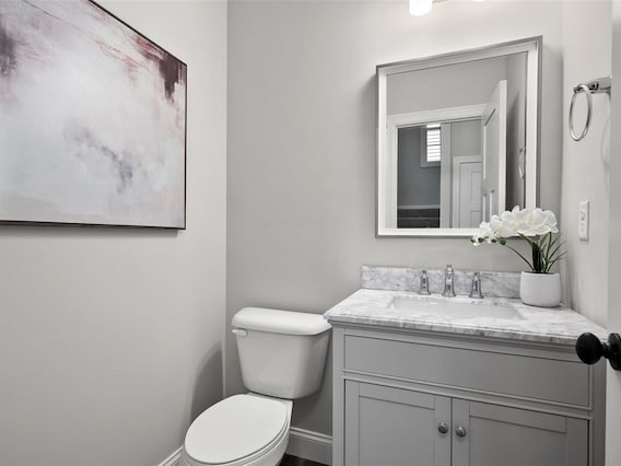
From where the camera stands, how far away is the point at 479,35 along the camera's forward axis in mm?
1563

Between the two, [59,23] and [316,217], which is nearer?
[59,23]

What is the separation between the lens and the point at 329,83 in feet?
5.88

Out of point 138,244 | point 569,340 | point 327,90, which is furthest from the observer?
point 327,90

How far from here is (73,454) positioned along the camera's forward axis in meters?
1.17

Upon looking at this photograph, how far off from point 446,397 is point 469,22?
149 cm

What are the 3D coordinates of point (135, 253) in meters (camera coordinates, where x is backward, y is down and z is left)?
(-1.39, 0.08, 0.68)

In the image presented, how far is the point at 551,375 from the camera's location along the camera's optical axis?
3.36ft

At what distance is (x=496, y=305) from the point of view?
4.67 feet

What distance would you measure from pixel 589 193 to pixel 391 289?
0.80m

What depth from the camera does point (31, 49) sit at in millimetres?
993

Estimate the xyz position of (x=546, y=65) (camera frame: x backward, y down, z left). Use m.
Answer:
(-1.47, -0.66, -0.93)

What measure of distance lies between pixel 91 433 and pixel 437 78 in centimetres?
194

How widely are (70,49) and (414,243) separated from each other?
1.47 meters

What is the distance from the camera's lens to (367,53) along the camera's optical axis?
1727 mm

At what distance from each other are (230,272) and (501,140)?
1.45 meters

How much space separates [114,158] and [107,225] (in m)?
0.24

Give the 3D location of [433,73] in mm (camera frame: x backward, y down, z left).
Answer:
(-1629, -702, -541)

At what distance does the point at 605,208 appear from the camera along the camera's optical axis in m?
1.10

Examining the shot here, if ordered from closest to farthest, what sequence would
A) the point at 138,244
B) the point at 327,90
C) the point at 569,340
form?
the point at 569,340, the point at 138,244, the point at 327,90

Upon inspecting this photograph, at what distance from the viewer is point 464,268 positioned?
1.59 meters

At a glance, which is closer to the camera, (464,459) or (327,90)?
(464,459)

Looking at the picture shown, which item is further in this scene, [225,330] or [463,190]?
[225,330]
